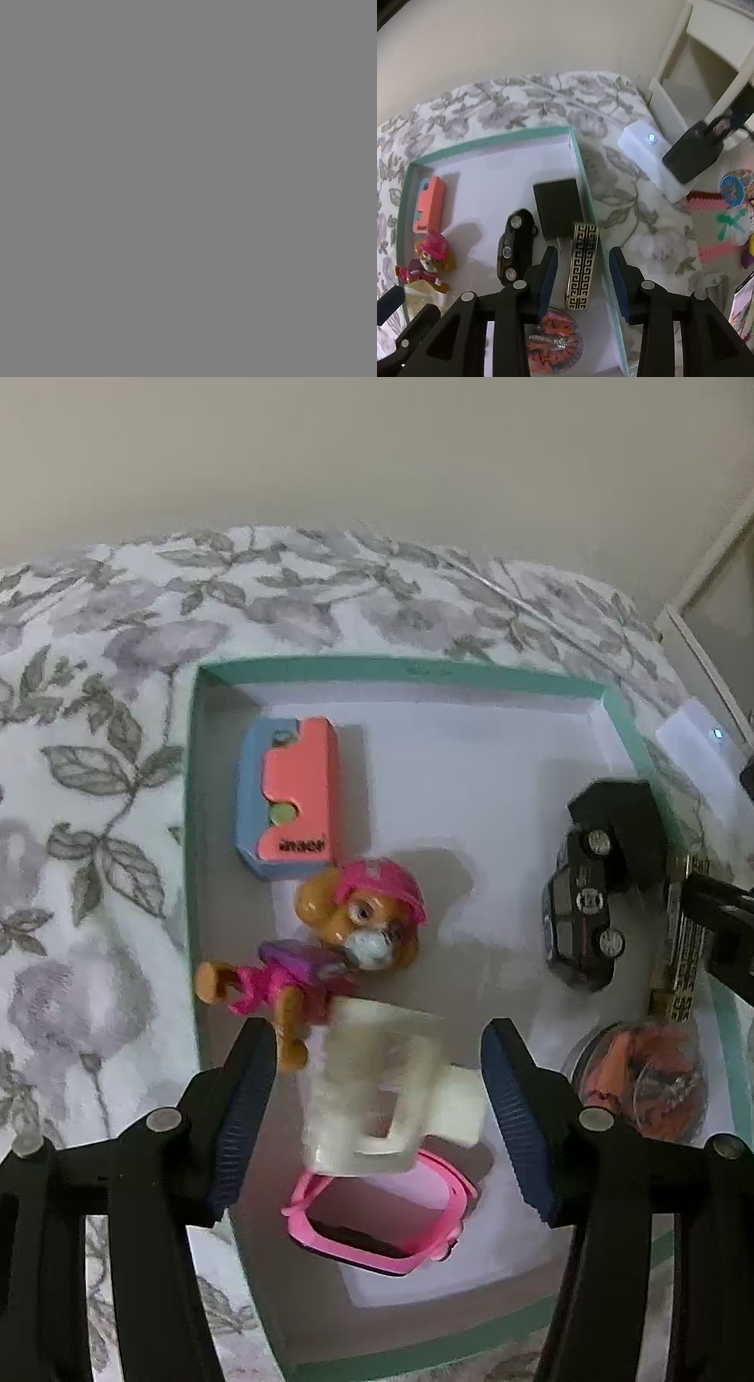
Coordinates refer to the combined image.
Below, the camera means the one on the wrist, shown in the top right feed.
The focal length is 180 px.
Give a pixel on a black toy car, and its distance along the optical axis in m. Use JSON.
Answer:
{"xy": [514, 246], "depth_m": 0.138}

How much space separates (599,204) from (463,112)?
0.907 feet

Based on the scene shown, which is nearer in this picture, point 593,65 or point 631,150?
point 631,150

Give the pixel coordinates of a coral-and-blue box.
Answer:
(427, 204)

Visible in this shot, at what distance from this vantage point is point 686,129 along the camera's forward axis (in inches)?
10.25

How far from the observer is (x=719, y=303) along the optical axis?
13.3cm

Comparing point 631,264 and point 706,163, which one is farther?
point 631,264

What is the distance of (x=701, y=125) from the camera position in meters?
0.137

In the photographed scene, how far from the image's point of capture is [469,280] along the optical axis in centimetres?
15.0

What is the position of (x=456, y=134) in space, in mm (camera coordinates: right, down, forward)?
(-173, -88, 235)

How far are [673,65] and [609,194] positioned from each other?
40.1cm

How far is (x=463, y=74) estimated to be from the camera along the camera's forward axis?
11.18 inches

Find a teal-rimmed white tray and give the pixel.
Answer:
(402,202)

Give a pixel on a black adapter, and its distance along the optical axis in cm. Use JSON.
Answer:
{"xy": [693, 155], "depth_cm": 14.5}

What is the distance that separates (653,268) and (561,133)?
0.629ft

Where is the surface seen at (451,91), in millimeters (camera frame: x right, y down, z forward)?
(-254, -219, 292)

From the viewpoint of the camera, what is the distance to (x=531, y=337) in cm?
10.9

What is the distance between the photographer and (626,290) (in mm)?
68

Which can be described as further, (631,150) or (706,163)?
(631,150)

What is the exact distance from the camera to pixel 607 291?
0.479ft

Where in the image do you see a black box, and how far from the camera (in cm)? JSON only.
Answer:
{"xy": [559, 207], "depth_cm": 16.1}

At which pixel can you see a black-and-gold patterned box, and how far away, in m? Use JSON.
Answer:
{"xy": [582, 265], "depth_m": 0.137}

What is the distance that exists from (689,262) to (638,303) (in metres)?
0.168
